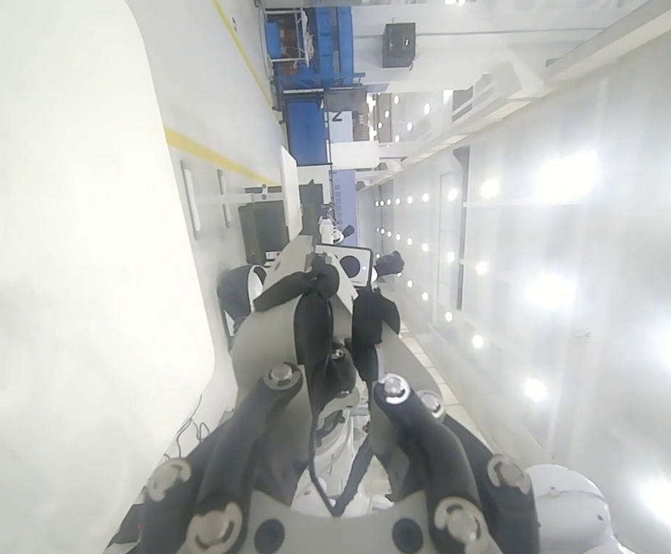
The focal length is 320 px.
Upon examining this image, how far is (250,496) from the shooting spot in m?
0.06

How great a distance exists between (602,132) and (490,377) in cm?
391.0

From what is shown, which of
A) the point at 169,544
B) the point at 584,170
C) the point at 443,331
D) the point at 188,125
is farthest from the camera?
the point at 443,331

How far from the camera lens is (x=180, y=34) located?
2.40 m

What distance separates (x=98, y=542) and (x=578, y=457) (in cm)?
573.0

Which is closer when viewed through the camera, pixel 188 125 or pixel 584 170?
pixel 188 125

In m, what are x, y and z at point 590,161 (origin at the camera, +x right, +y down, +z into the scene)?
(3.237, -1.426, 4.100)

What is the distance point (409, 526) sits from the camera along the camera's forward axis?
2.24 inches

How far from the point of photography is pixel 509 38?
14.869 feet

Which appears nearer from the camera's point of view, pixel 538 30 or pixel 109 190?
pixel 109 190

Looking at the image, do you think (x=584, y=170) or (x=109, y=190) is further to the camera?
(x=584, y=170)

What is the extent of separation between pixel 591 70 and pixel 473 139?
199.5 cm

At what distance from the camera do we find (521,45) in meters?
4.53

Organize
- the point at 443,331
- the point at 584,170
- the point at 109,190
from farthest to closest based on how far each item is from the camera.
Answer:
the point at 443,331 → the point at 584,170 → the point at 109,190

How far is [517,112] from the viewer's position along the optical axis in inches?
204.05

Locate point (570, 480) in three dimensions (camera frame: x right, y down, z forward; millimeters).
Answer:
(332, 288, 412)

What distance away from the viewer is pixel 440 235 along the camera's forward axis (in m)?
6.70

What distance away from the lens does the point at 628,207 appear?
367.1cm

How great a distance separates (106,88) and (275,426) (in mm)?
506

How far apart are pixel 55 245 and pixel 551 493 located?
2.132 ft

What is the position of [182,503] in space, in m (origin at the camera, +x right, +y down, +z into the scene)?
(-0.033, 0.049, 0.066)

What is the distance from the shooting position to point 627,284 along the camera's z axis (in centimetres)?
363.9

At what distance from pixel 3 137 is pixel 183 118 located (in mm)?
2355
